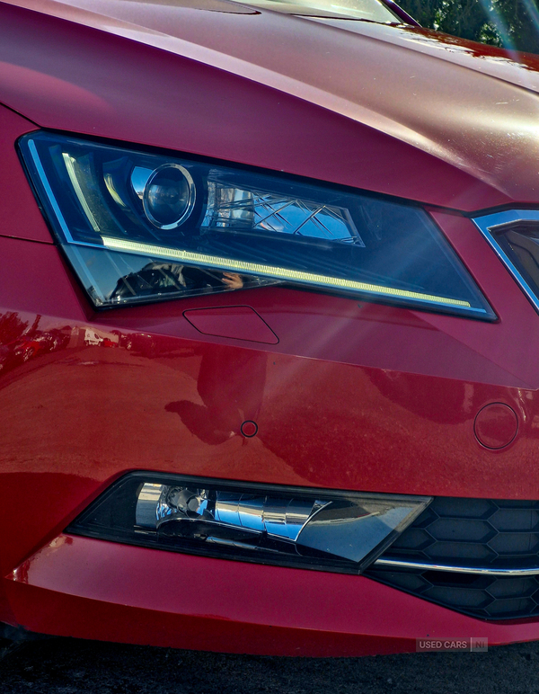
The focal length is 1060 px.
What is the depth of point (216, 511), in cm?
134.7
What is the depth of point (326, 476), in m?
1.303
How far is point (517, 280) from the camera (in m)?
1.329
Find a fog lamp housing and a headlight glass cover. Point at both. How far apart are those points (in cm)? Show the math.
Fog lamp housing: pixel (249, 520), depth ≈ 134.6 cm
Headlight glass cover: pixel (231, 229), depth ≈ 132.5 cm
Gap in the image plane ≈ 36.7 cm
Depth gap = 134.6 − 132.5 = 2.1 cm
Distance = √(gap in the image plane² + depth gap²) = √(36.7² + 2.1²) = 36.8 cm
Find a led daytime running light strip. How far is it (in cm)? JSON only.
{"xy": [272, 271], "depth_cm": 130.3}
